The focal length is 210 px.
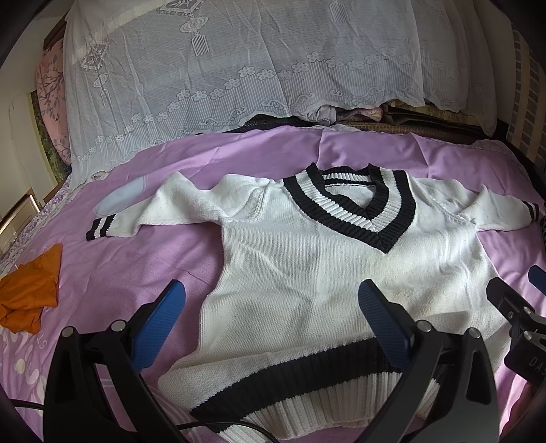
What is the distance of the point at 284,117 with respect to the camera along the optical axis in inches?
24.28

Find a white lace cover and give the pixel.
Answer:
(239,68)

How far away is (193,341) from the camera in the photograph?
16.4 cm

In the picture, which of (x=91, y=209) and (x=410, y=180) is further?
(x=91, y=209)

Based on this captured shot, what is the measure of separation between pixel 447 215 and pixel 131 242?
47.9 cm

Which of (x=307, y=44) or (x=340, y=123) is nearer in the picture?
(x=307, y=44)

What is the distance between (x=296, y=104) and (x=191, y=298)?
23.84 inches

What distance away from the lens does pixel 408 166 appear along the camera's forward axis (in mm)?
345

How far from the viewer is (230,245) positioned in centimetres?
20.1

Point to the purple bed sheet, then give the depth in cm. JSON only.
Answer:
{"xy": [164, 259], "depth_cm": 24.3}

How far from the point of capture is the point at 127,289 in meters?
0.199

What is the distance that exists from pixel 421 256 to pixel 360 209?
0.098 meters

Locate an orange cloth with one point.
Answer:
[31, 296]

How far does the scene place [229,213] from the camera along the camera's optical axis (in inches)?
10.94

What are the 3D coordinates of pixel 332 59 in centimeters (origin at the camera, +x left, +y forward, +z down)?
(-17.5, 44.8, -47.3)

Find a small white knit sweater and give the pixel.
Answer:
(307,273)

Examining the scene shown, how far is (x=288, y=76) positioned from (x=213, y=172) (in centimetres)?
39.3

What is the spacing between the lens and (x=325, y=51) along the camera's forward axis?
439mm

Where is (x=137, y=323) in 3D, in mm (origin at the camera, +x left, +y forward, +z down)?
(56, 67, 41)

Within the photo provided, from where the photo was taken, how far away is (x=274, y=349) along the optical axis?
0.144 meters

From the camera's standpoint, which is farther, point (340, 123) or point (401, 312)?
point (340, 123)
